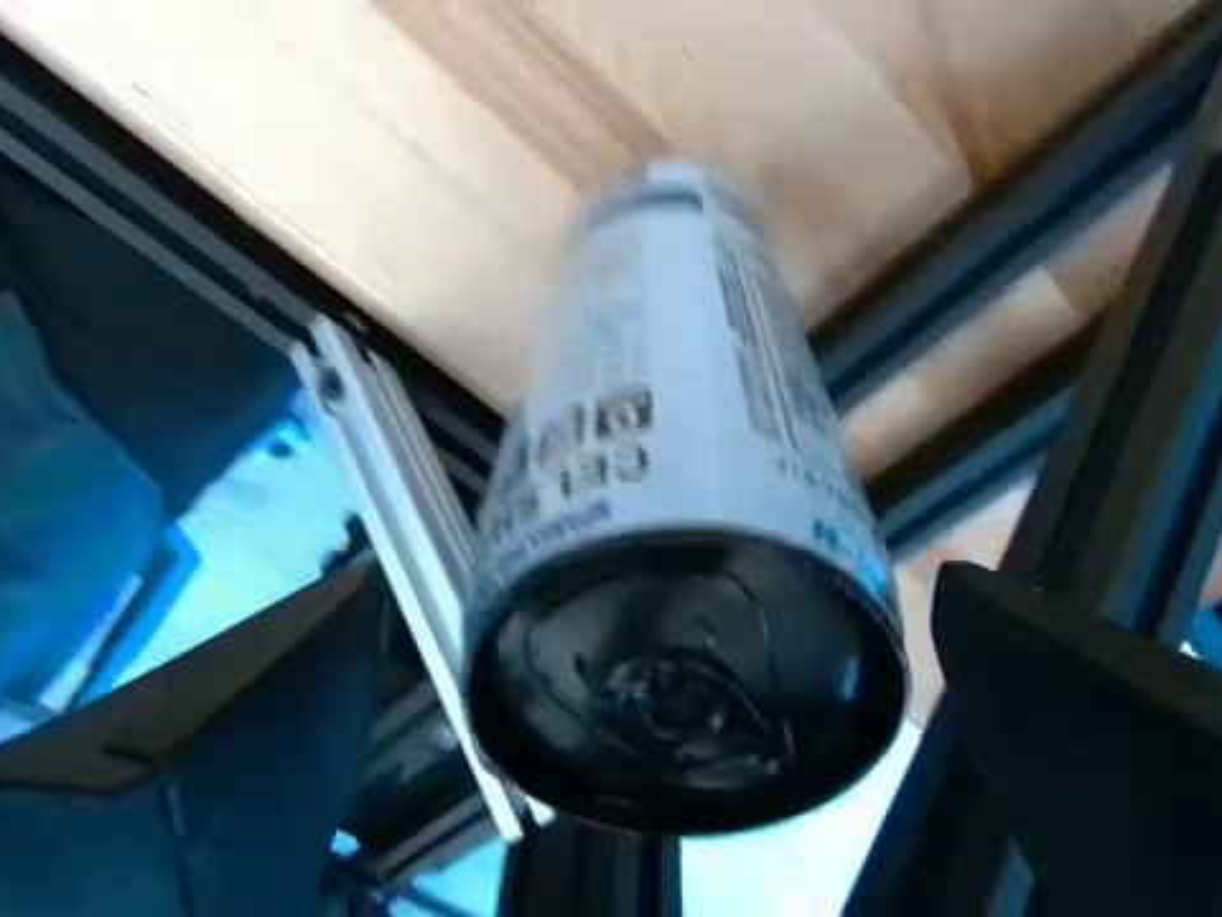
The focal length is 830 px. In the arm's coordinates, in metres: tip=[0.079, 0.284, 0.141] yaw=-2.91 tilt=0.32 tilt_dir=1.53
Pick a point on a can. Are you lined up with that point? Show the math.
Can: at (688, 661)
Spot straight below the gripper: (677, 599)
Offset right in the image ≈ 0.002 m
Offset up in the image ≈ -0.004 m
Image right, in the arm's axes = (cos(yaw), sin(yaw)) = (cos(-2.91), sin(-2.91)) = (-0.973, -0.230)
Image up, in the arm's axes = (-sin(yaw), cos(yaw)) = (0.230, -0.973)
Move = offset right × image right + offset up × image up = 0.002 × (-0.973, -0.230) + (-0.004) × (0.230, -0.973) = (-0.003, 0.003) m
Goal = tip + move = (0.079, 0.284) + (-0.003, 0.003) = (0.076, 0.287) m
Distance to move = √((-0.003)² + 0.003²) = 0.004 m
Lined up (within 0.02 m)? 0.004 < 0.02, so yes
